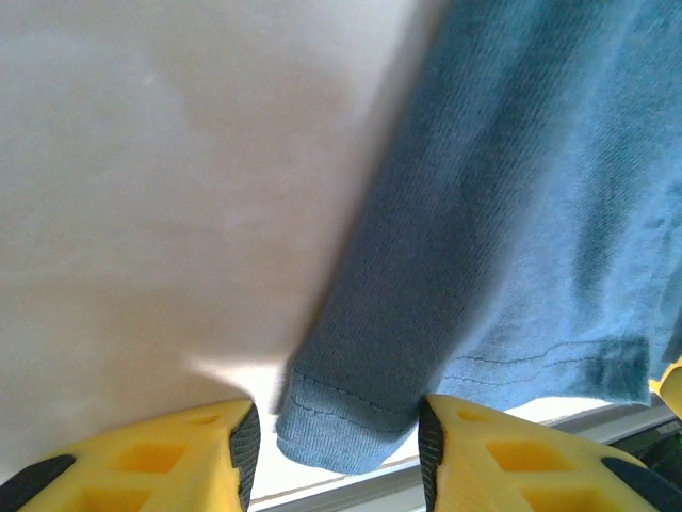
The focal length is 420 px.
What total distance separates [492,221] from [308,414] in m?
0.05

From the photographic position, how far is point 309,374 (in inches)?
3.29

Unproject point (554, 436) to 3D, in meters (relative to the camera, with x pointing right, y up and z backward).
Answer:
(0.037, -0.030, -0.070)

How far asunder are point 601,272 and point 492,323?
0.03 meters

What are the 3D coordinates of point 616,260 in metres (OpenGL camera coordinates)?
(0.071, 0.000, -0.105)

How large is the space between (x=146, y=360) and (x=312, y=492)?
0.08 meters

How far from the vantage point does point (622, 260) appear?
0.356 feet

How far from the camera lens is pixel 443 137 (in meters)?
0.07

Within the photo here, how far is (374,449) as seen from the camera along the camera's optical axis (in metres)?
0.09

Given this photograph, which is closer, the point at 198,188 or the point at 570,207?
the point at 198,188

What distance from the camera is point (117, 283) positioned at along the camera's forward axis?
59 mm

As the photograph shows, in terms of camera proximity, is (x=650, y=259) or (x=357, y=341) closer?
(x=357, y=341)

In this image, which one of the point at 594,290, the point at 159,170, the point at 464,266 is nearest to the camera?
the point at 159,170

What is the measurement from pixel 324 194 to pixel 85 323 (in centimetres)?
4.0

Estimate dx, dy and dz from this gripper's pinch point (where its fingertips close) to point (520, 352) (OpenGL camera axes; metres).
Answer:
(0.048, 0.010, -0.016)

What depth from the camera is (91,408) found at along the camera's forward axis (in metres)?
0.07

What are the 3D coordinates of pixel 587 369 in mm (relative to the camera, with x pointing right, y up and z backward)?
(82, -36, -135)

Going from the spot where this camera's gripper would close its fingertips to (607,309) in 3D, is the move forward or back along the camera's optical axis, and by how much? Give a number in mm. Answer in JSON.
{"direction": "forward", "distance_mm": 24}

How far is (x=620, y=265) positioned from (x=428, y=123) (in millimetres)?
77

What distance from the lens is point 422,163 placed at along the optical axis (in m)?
0.07

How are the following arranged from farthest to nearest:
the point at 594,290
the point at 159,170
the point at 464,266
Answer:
the point at 594,290
the point at 464,266
the point at 159,170

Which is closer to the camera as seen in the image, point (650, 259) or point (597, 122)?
point (597, 122)

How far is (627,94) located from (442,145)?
4.4 centimetres

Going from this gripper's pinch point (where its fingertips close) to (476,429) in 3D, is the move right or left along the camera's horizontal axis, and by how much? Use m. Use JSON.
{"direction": "right", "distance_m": 0.024}

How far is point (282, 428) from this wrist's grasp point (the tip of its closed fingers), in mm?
13

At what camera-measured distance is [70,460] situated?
63 mm

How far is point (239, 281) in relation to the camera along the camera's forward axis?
0.223 ft
